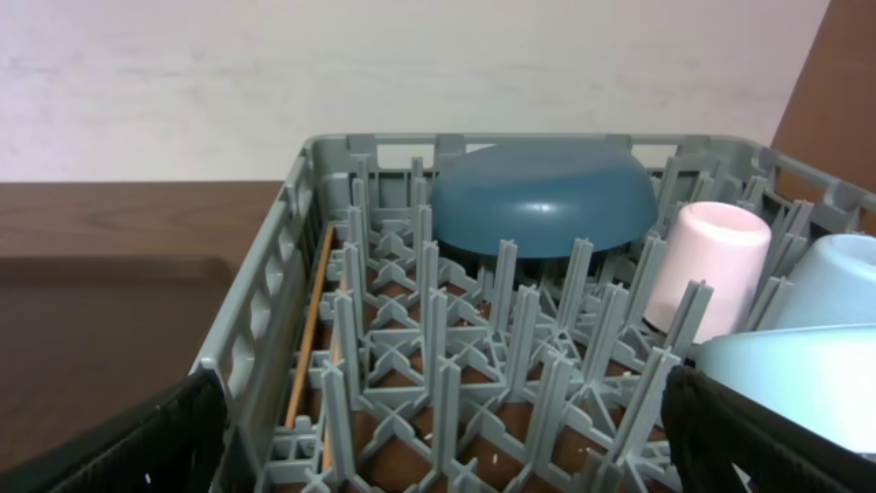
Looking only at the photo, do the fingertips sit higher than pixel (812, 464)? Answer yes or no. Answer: yes
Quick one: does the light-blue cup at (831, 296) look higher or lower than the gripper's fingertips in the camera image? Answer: higher
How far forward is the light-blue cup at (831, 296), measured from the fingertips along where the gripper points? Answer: 16cm
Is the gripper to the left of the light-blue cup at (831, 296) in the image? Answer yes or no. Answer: yes
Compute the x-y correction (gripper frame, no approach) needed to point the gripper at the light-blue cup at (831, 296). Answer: right: 24cm / down: 7cm
